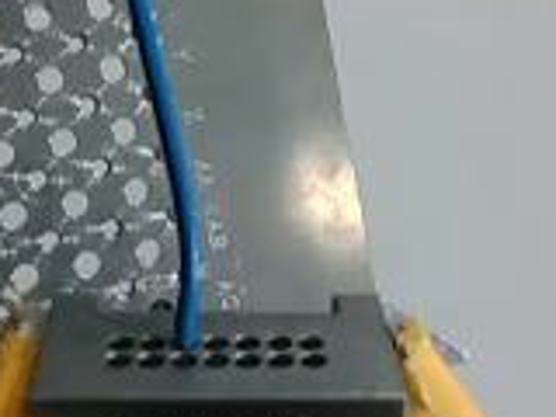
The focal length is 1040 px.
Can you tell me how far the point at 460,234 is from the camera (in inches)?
15.33

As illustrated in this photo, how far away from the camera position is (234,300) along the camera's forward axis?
340 millimetres

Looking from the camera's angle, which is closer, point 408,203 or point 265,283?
point 265,283

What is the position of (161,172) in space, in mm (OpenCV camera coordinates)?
(-37, -12, 332)

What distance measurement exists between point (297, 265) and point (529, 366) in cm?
11.2

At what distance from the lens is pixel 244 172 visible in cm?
33.9

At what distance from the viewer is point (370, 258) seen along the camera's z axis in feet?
1.153

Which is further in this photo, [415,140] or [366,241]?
[415,140]

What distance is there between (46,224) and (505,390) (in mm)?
186

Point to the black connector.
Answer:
(217, 373)

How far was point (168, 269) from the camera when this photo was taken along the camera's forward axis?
334 mm

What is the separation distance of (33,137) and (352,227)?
109mm

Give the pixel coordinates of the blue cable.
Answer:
(161,85)

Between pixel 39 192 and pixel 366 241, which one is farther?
pixel 366 241

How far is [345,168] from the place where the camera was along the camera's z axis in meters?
0.349

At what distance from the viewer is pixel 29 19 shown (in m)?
0.323

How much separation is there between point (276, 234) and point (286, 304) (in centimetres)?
2.3

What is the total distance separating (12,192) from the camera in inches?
12.66

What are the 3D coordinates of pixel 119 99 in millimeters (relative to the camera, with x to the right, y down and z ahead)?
(-50, -35, 328)
